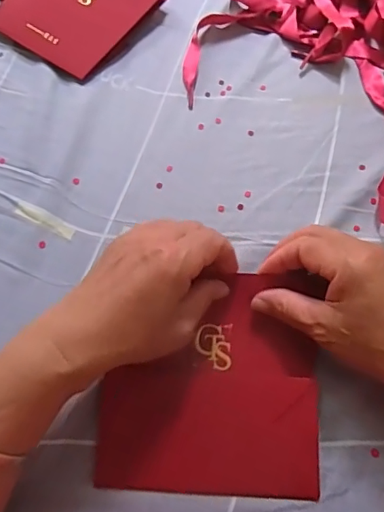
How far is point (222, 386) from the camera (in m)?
0.32
